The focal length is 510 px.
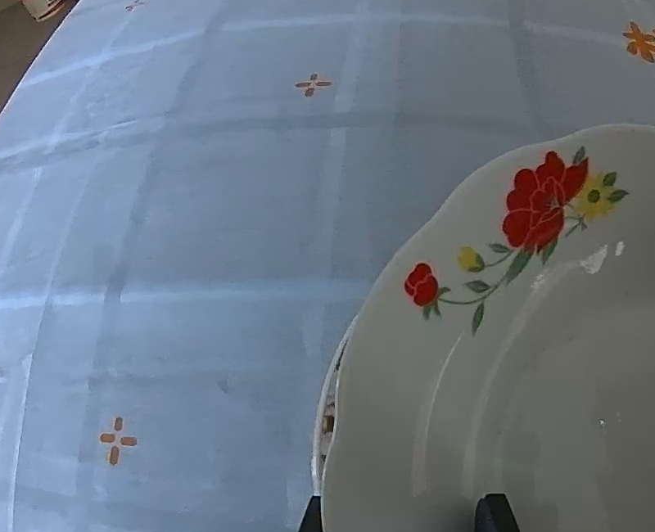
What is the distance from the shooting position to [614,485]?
11.1 cm

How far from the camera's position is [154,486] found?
192 mm

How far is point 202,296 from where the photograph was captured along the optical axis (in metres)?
0.232

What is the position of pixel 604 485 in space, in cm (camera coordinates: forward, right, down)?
(11.1, 7.5, 5.7)

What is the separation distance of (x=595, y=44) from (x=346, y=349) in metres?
0.306

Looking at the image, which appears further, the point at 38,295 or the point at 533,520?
the point at 38,295

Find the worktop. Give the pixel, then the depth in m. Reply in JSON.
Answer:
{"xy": [203, 209], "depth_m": 0.257}

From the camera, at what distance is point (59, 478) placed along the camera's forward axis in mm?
201

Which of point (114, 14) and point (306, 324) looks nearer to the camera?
point (306, 324)

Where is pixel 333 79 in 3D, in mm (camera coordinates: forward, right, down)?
(290, 1, -113)

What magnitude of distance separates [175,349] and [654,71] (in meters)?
0.334

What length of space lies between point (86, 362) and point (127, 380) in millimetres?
29

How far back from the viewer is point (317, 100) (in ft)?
0.929

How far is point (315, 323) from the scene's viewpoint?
21.5 cm

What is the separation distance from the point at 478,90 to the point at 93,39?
0.330 meters

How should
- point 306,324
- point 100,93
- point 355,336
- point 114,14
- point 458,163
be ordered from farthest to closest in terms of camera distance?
point 114,14 > point 100,93 > point 458,163 > point 306,324 > point 355,336

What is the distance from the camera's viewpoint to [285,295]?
0.224m

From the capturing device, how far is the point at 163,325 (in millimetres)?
228
